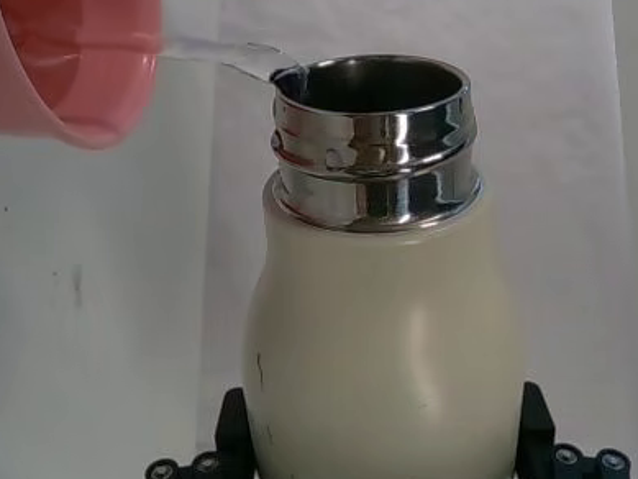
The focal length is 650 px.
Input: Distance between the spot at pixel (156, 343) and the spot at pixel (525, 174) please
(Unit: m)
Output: 0.293 m
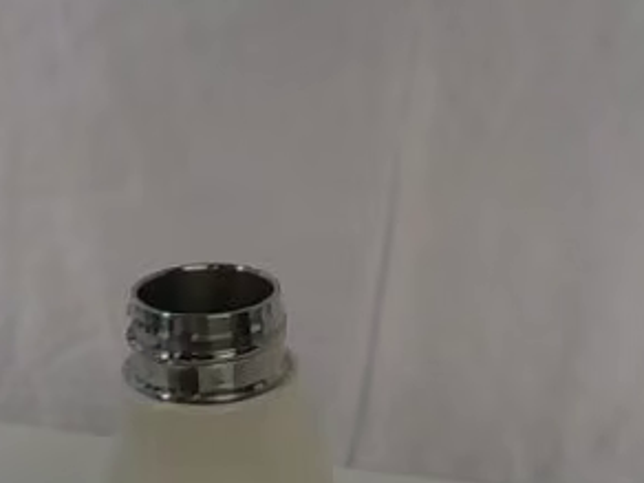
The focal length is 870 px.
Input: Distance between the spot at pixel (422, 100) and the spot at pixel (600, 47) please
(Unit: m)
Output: 0.104 m
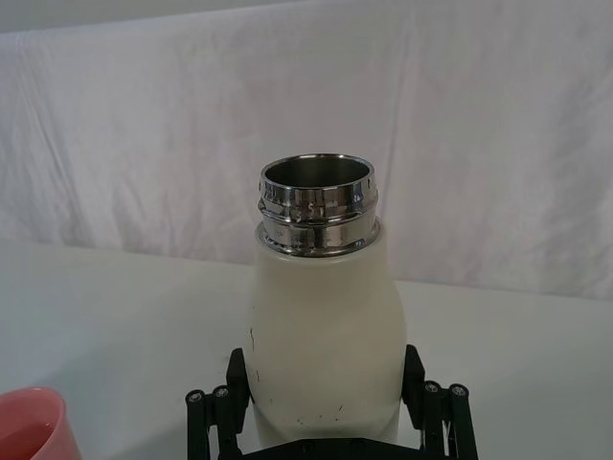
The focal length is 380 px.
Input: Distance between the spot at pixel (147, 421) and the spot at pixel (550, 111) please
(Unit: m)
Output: 0.483 m
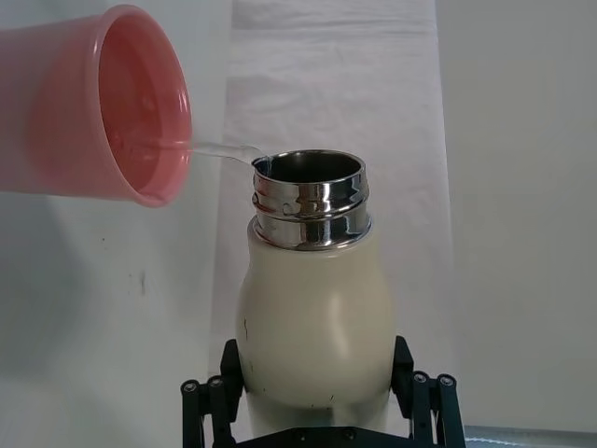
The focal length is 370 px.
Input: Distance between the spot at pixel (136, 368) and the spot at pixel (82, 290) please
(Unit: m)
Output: 0.088 m
